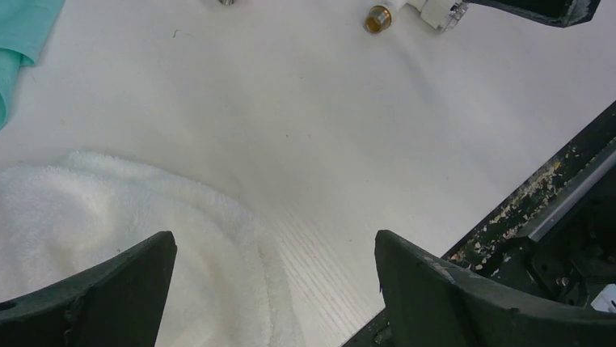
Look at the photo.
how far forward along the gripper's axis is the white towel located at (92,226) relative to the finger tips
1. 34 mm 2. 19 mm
1

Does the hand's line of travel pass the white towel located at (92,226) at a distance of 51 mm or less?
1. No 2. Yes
1

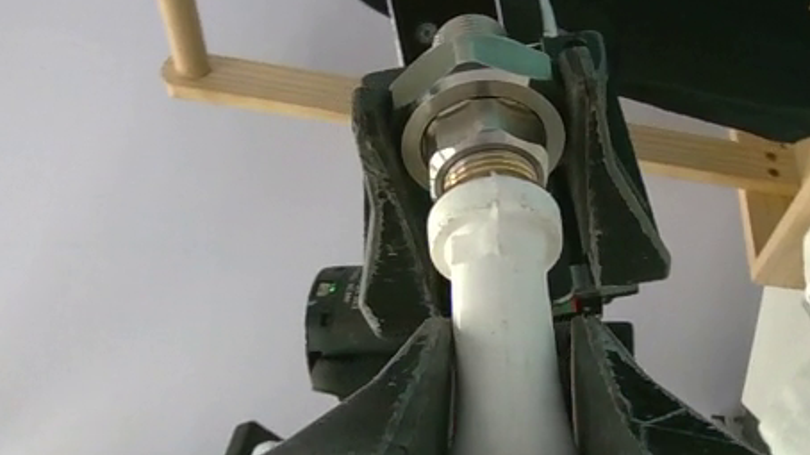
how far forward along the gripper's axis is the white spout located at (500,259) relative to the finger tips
8 mm.

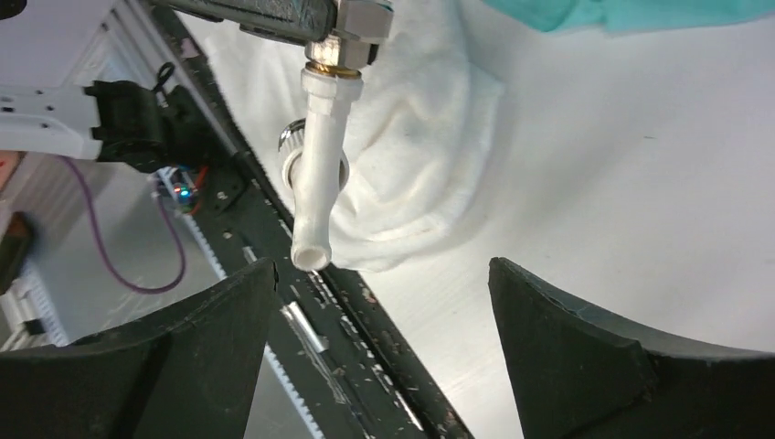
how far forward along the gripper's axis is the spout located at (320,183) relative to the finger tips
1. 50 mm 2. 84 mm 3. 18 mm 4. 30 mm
1

